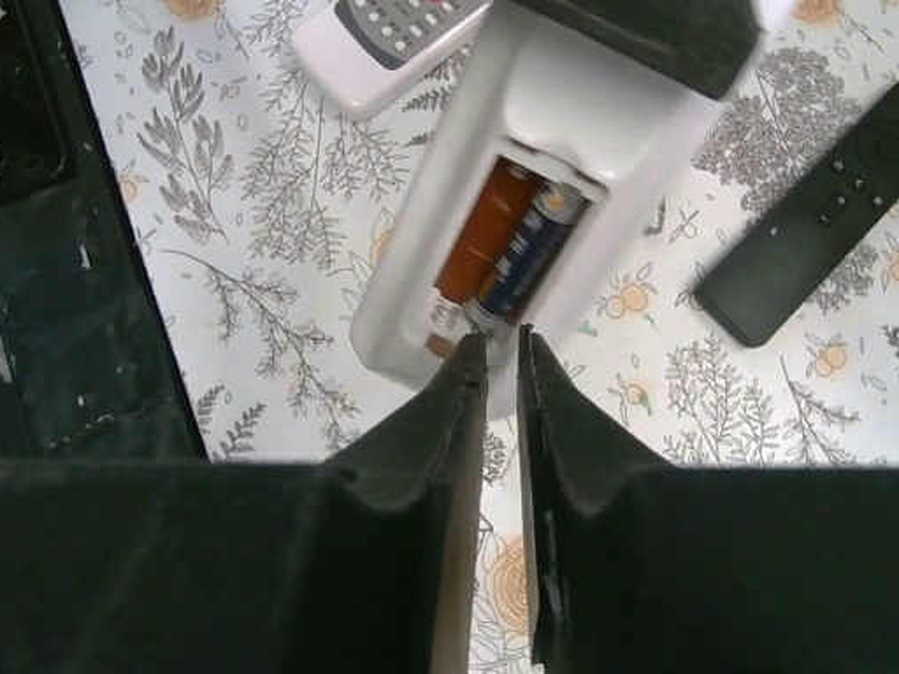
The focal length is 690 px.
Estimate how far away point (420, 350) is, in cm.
16.1
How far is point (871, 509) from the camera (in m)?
0.033
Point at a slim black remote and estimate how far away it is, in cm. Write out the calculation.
Pixel: (775, 269)
Endpoints: (797, 184), (858, 242)
Span in pixels = sqrt((858 - 797)^2 + (242 - 184)^2) = 84 px
Real span: about 3.7 cm
Depth = focal length * real span / span in pixels = 690 * 3.7 / 84 = 30.4 cm
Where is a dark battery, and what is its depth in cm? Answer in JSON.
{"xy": [555, 209], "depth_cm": 14.0}
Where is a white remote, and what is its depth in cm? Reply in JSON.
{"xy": [373, 43], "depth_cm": 31.5}
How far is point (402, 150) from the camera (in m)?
0.322
